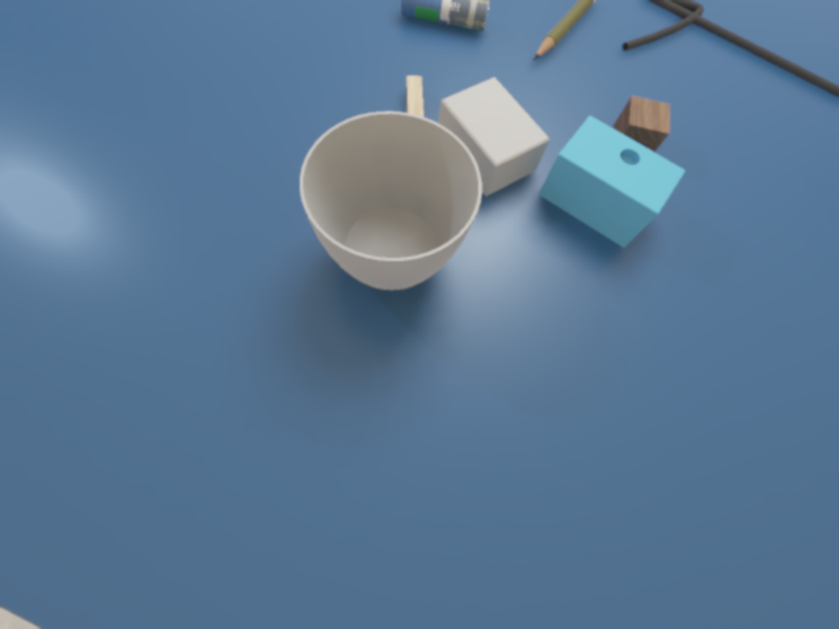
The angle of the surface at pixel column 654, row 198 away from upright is 90°.
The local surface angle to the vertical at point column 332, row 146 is 4°.
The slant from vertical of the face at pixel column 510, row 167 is 1°.
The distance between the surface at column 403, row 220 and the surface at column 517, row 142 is 9 centimeters.
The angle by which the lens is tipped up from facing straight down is 22°.
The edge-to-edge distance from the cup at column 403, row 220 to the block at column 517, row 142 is 4 centimeters.
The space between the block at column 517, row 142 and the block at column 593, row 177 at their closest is 1 centimeter.
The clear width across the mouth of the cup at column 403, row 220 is 9 centimeters.
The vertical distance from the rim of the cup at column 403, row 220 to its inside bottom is 7 centimeters.
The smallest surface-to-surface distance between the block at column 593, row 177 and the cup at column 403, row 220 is 7 centimeters.
